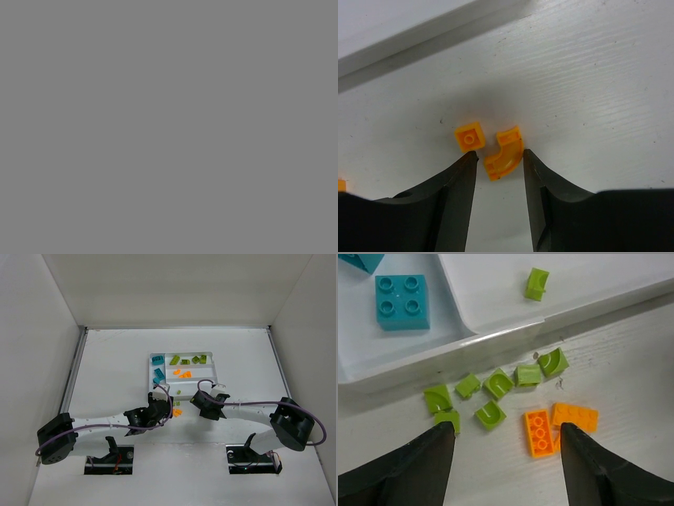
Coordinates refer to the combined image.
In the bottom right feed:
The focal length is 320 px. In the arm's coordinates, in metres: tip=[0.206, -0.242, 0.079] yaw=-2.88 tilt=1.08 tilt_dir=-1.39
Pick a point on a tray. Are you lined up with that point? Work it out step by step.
Tray: at (506, 328)
Spot straight below the gripper: (500, 437)
Offset right in the picture ≈ 0.000 m
Offset up in the picture ≈ 0.062 m
Picture right, in the arm's axes = (cos(yaw), sin(yaw)) = (cos(-2.88), sin(-2.88)) = (-0.966, -0.259)
Picture up, in the arm's axes = (-sin(yaw), cos(yaw)) = (0.259, -0.966)
Move = offset right × picture right + offset up × picture up = 0.000 × (-0.966, -0.259) + 0.062 × (0.259, -0.966) = (0.016, -0.060) m
New position = tip + move = (0.206, -0.242) + (0.016, -0.060) = (0.222, -0.302) m
Distance to move = √(0.016² + (-0.060)²) = 0.062 m
Lined up (within 0.02 m)? 0.062 ≥ 0.02, so no
